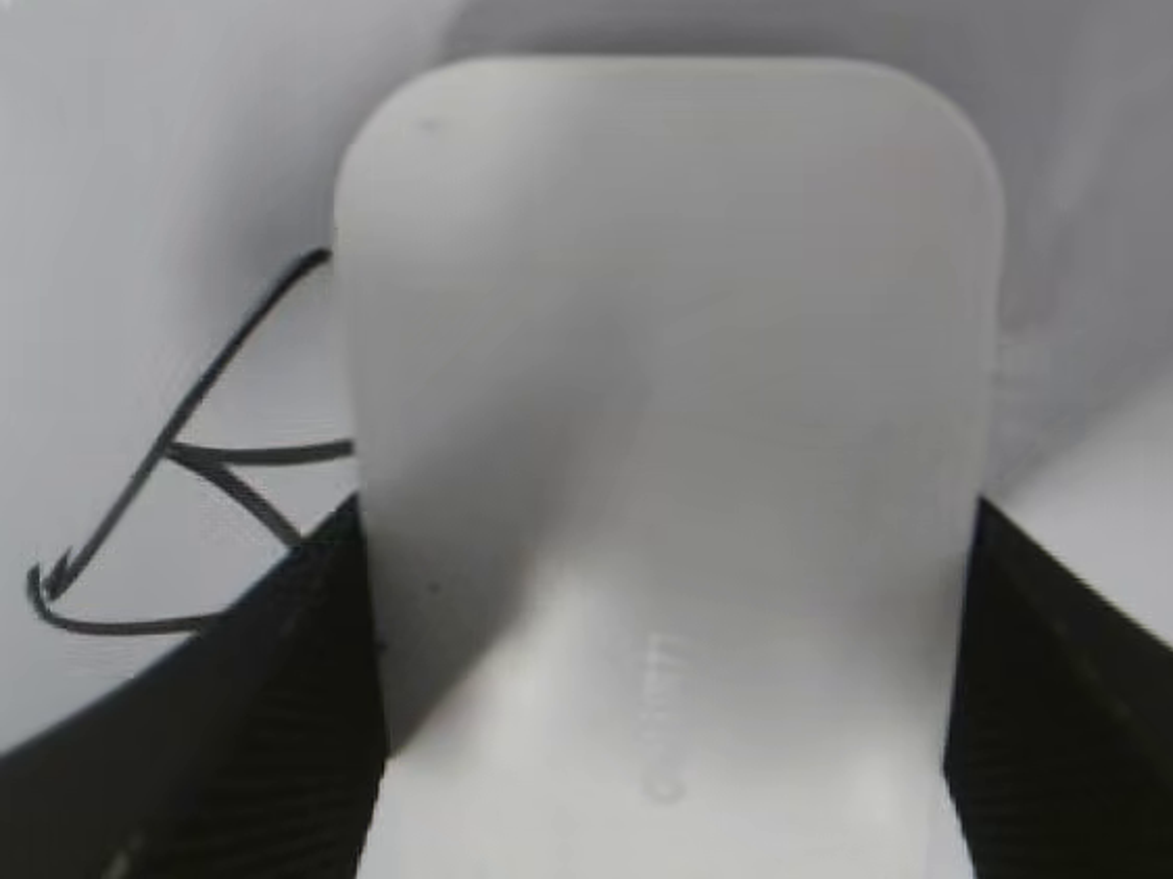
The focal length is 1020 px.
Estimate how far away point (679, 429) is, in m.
0.10
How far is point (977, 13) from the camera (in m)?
0.12
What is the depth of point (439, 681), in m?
0.11
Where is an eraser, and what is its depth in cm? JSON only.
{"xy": [668, 422], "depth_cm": 10.0}
